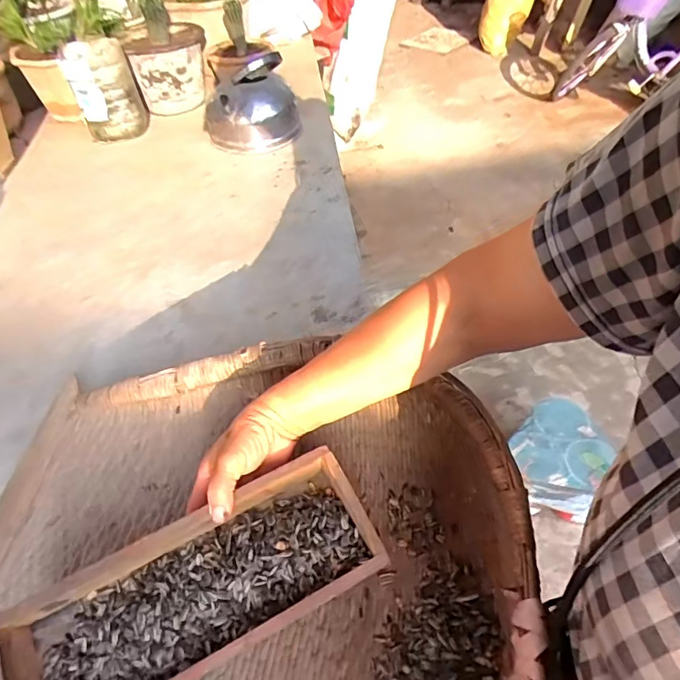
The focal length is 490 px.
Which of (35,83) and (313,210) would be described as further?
(35,83)

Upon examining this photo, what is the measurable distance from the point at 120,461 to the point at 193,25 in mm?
1111

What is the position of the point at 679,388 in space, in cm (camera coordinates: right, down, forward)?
(13.6, 2.0, 19.8)

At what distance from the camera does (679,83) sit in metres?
0.200

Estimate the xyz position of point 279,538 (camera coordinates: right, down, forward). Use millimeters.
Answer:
(-54, 179, 444)

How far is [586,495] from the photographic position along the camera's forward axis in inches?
43.26

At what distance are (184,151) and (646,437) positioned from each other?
42.89 inches

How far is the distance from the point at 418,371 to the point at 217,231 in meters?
0.653

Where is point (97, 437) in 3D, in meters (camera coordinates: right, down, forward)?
(-0.287, 0.115, 0.585)

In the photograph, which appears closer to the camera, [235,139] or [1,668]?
[1,668]

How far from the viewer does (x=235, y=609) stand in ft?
1.358

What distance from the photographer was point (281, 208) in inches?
39.79

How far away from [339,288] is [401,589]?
462 millimetres

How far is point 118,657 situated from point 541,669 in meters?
0.326

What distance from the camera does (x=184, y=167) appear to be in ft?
3.460

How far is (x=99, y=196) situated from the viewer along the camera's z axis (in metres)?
0.973

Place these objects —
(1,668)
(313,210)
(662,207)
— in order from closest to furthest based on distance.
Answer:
(662,207), (1,668), (313,210)

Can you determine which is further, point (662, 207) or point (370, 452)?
point (370, 452)

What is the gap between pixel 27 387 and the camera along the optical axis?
683 millimetres

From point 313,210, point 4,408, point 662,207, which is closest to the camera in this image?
point 662,207

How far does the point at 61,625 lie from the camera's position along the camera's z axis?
1.412ft

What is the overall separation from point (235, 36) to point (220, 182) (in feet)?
1.804

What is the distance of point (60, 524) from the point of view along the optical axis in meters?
0.541
